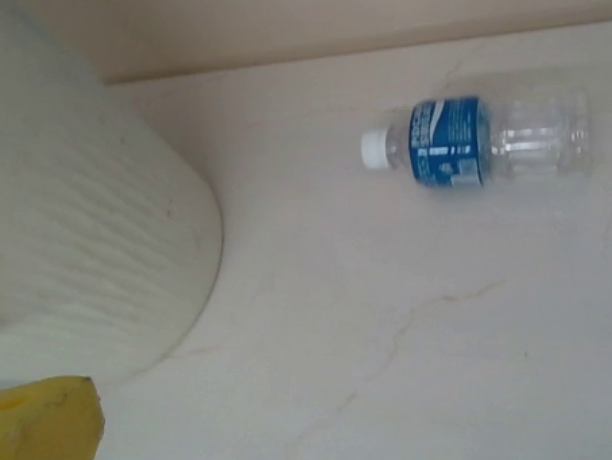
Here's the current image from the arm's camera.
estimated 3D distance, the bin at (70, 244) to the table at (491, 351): 0.270m
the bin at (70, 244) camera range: 0.319m
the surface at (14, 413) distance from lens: 0.080m
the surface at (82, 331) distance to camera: 0.360m
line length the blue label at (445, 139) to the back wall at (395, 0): 0.155m
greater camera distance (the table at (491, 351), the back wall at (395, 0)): the back wall
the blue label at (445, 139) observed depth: 0.347m
